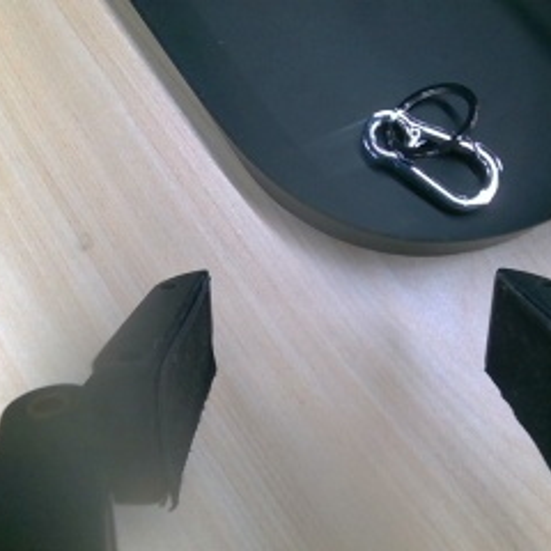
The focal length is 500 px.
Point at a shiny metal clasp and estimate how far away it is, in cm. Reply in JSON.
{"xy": [400, 138], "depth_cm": 17.3}
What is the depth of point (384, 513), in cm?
15.8
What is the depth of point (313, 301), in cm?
16.7
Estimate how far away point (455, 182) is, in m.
0.17
